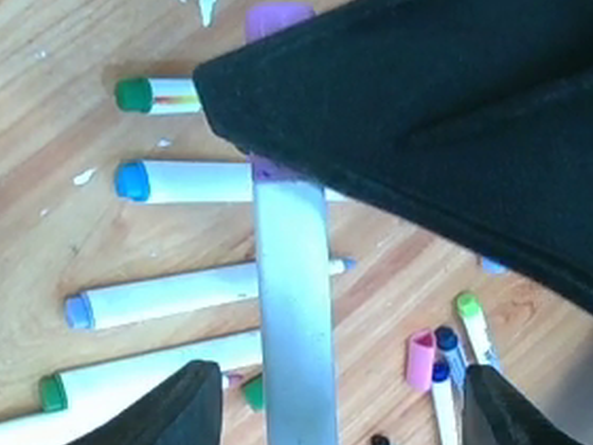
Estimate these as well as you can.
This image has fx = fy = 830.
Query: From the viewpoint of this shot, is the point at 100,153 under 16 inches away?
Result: yep
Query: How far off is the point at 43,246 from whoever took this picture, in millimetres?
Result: 262 millimetres.
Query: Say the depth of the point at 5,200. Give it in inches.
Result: The point at 5,200 sits about 9.7 inches away.
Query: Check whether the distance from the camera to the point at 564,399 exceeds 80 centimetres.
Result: nope
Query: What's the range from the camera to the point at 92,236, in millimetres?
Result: 269 millimetres from the camera.
